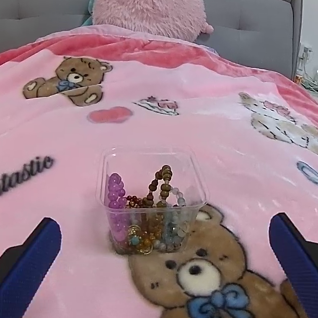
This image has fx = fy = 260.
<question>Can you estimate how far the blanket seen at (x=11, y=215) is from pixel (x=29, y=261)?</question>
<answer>It's about 20.0 centimetres.</answer>
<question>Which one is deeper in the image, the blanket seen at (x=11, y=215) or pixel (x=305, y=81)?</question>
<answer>That's pixel (x=305, y=81).</answer>
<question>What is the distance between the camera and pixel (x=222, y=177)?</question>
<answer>Close to 34.9 centimetres.</answer>
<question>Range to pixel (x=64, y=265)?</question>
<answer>Looks like 21.5 centimetres.</answer>
